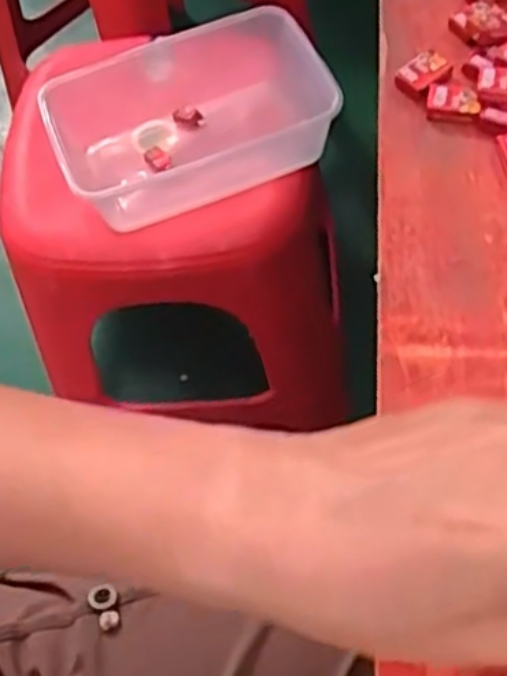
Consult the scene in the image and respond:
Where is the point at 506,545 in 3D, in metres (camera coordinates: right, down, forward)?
(0.062, 0.051, 0.213)

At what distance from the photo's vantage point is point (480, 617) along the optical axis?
0.23 meters

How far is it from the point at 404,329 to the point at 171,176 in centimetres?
42.6

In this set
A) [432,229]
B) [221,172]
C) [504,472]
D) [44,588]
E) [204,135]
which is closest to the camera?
[504,472]

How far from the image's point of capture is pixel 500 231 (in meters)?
0.37

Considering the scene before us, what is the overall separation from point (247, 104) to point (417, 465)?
0.66 metres

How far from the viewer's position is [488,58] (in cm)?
40.2

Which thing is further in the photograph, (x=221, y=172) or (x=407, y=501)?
(x=221, y=172)

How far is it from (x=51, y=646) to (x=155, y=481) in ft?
0.59

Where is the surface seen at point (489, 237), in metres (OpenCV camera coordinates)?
(0.102, -0.043, 0.369)

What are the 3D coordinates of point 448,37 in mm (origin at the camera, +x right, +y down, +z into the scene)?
(98, -151, 427)

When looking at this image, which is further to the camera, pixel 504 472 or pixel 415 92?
pixel 415 92

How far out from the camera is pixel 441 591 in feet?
0.72

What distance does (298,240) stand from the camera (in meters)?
0.75

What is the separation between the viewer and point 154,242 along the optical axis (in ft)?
2.51

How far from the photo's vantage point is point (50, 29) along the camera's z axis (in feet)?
4.22

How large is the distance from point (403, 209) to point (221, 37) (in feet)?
1.54

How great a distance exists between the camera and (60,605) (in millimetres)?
405

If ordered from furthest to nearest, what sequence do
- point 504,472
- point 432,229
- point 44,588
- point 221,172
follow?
1. point 221,172
2. point 44,588
3. point 432,229
4. point 504,472

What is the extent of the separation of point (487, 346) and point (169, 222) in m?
0.47

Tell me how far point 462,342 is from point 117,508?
0.16 metres

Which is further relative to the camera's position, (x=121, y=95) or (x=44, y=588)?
(x=121, y=95)

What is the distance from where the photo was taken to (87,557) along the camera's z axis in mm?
255
